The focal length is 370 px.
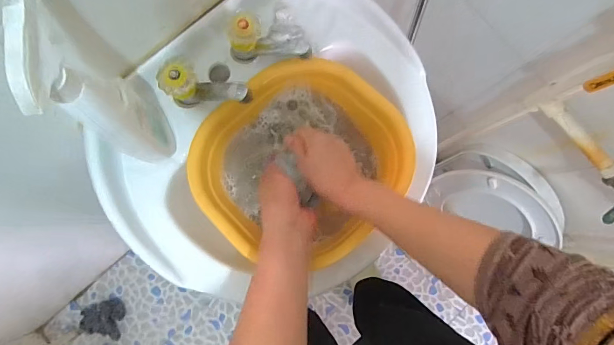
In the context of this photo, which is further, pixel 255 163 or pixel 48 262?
pixel 48 262

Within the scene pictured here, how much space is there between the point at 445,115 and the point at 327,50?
567mm

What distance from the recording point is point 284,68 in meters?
0.511

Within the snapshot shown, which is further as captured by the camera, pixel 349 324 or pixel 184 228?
pixel 349 324

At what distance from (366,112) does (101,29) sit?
342 mm

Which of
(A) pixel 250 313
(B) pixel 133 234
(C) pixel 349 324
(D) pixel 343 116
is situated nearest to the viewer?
(A) pixel 250 313

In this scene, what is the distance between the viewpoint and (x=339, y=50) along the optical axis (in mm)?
545

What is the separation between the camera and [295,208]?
40.5cm

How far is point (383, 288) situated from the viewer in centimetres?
109.9

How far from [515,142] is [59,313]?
55.57 inches

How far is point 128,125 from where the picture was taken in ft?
1.271

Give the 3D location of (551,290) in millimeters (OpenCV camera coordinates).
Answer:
(183, 89, 275)

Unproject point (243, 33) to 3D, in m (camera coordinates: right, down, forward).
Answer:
(-0.082, -0.179, 0.473)

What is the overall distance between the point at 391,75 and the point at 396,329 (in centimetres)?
81.2

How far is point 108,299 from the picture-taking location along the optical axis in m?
1.144

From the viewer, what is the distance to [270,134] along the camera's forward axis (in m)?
0.560

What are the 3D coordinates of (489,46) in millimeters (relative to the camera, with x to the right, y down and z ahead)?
(376, -261, 758)

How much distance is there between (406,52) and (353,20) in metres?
0.090

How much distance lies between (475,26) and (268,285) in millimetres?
700

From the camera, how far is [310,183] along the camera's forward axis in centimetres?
42.7

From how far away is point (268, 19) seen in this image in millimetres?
534

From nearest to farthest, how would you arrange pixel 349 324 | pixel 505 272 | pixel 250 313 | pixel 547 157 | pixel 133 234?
pixel 505 272 < pixel 250 313 < pixel 133 234 < pixel 547 157 < pixel 349 324
